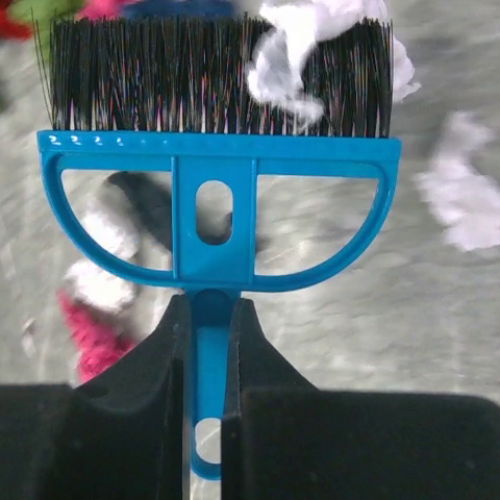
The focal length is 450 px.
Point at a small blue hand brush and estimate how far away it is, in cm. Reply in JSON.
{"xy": [153, 109], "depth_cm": 13.1}
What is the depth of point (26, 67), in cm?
25.9
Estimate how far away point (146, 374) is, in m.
0.08
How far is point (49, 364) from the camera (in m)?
0.33
